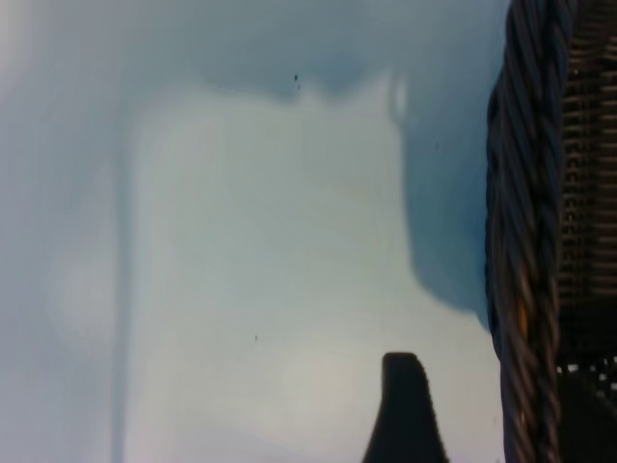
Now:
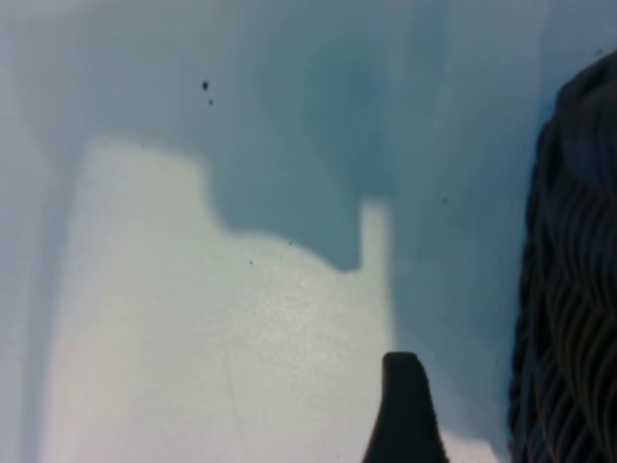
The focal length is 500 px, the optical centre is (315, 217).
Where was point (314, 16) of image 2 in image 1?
[338, 44]
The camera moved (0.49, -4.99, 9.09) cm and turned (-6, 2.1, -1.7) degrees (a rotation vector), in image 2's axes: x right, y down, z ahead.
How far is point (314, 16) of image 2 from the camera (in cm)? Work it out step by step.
Same point in image 1: (338, 44)
Lens distortion: small
Corrected for the turn = (338, 44) rotated by (6, -2.1, 1.7) degrees = (326, -16)
Parallax in y = -16 - 16 = -32 px
Pixels from centre = -16 - 217 = -233 px
Depth = (focal length * move down - pixels from centre * move ahead) / parallax = (500 * (-4.99) - (-233) * 9.09) / (-32) = (-2495 - (-2117.97)) / (-32) = -377.03 / (-32) = 11.8 cm
